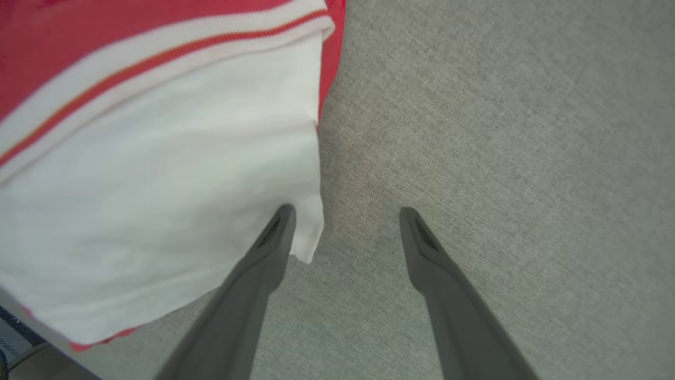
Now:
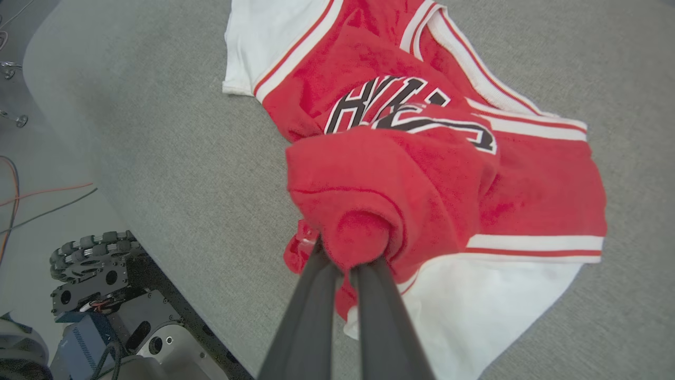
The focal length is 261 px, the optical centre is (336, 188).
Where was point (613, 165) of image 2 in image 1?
[517, 165]
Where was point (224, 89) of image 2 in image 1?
out of view
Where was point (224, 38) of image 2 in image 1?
out of view
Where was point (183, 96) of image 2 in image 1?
out of view
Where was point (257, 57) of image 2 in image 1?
out of view
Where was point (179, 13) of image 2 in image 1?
out of view
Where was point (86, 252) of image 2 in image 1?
out of view
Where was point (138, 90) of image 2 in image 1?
out of view
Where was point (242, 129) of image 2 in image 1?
out of view
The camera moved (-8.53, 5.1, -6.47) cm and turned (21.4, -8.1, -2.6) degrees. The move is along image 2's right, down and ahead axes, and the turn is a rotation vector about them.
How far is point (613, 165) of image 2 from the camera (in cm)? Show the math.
In image 1: (517, 165)
Lens distortion: too large to triangulate
Estimated depth ~ 16.6 cm
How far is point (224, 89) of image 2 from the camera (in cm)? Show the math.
In image 1: out of view, so can't triangulate
Estimated depth ~ 23.3 cm
